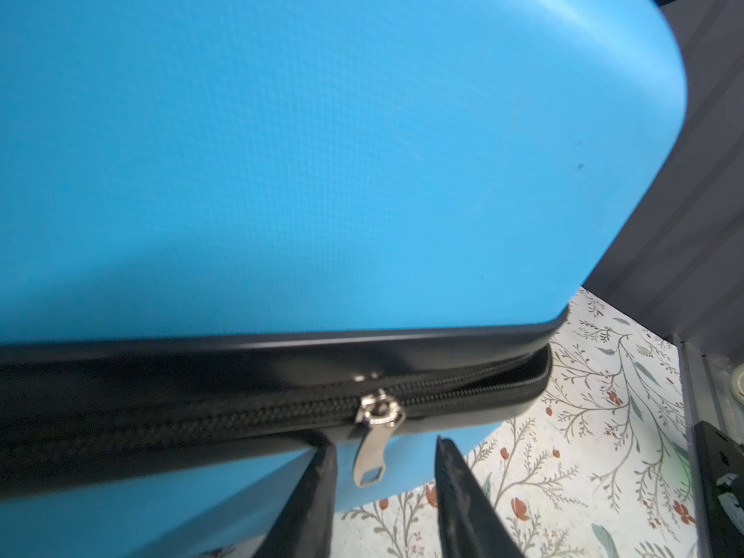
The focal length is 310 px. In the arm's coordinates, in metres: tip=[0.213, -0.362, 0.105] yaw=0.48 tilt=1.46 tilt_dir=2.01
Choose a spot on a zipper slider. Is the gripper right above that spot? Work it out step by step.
Zipper slider: pixel (382, 413)
Where the gripper would land: (382, 460)
Gap right in the image ≈ -0.007 m
Gap up in the image ≈ 0.000 m
Image right, in the arm's axes = (cos(yaw), sin(yaw)) = (cos(0.48), sin(0.48)) = (0.887, 0.462)
Image up, in the arm's axes = (-sin(yaw), cos(yaw)) = (-0.462, 0.887)
Move = gap right · image right + gap up · image up = -0.007 · (0.887, 0.462) + 0.000 · (-0.462, 0.887) = (-0.006, -0.003) m
Target = tip + move = (0.213, -0.362) + (-0.006, -0.003) = (0.207, -0.365) m
Length of the move = √((-0.006)² + (-0.003)²) = 0.007 m
Lined up (within 0.02 m)? 0.007 < 0.02, so yes
